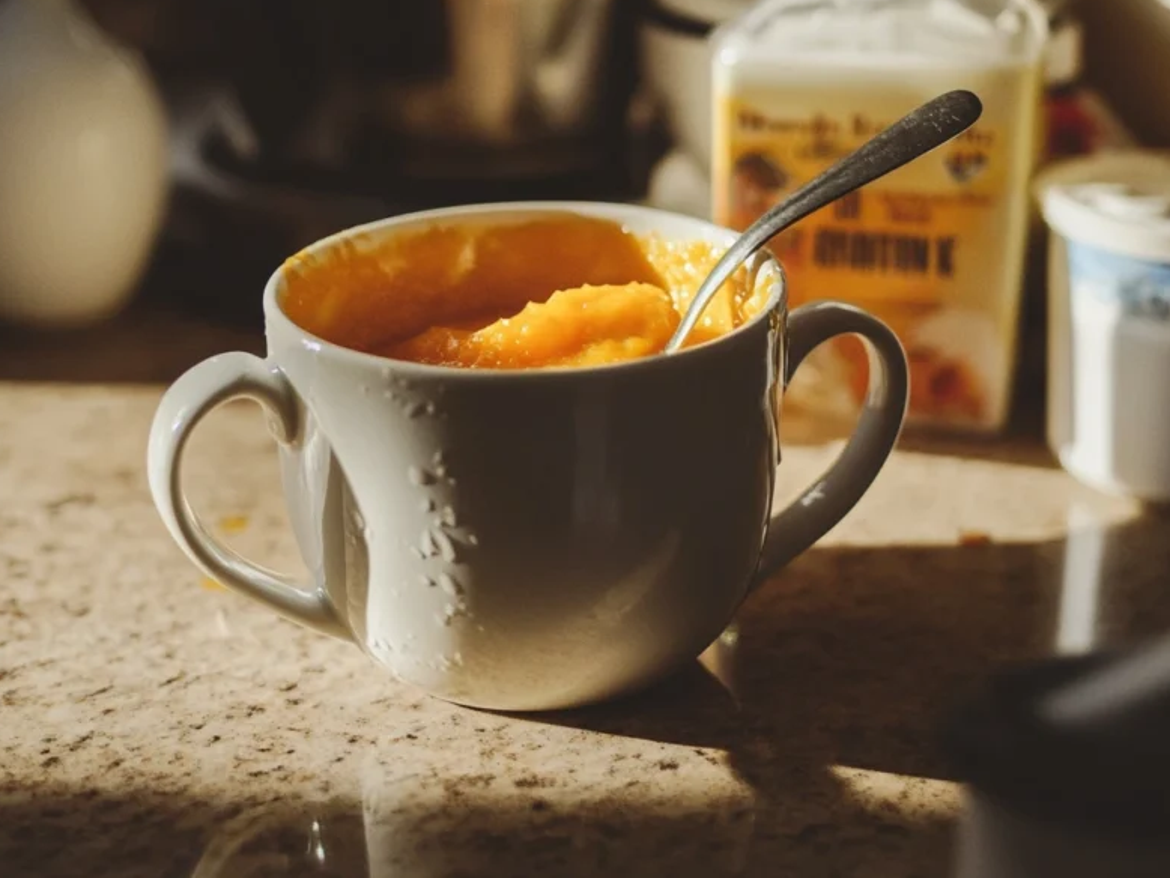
[INFO] the metal spoon near column 838, row 185 camera depth (centimetres): 50.6
[INFO] farther object (the white ceramic mug near column 530, row 487 | the white jar near column 36, row 157): white jar
[INFO] farther from lens, the orange pumpkin puree near column 513, row 292 or point column 414, row 24: point column 414, row 24
